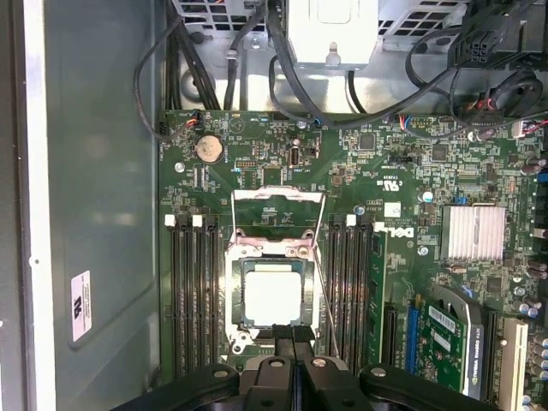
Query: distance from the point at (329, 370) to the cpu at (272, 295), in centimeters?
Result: 16.2 centimeters
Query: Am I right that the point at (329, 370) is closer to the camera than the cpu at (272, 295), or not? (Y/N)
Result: Y
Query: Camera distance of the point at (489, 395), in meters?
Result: 0.283 meters
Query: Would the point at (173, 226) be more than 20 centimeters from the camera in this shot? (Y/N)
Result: Y
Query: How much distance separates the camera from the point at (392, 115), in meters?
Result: 0.266 meters
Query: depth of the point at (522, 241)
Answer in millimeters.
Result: 277 millimeters
